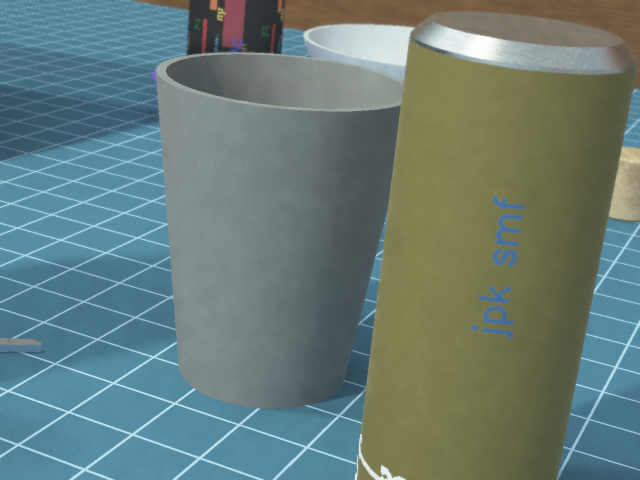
### What depth would a depth sensor at the camera report for the cup at (x=273, y=217)? A rough figure will do. Answer in a sentence.
The range from the camera to the cup at (x=273, y=217) is 32 centimetres.

### Could you tell me how far apart the surface at (x=536, y=139) and the surface at (x=335, y=103) really are? A rough figure will do. Answer in a sentence.
The distance from the surface at (x=536, y=139) to the surface at (x=335, y=103) is 15 centimetres.

### does the surface at (x=335, y=103) exceed 30 centimetres in distance from the camera
Return a boolean.
True

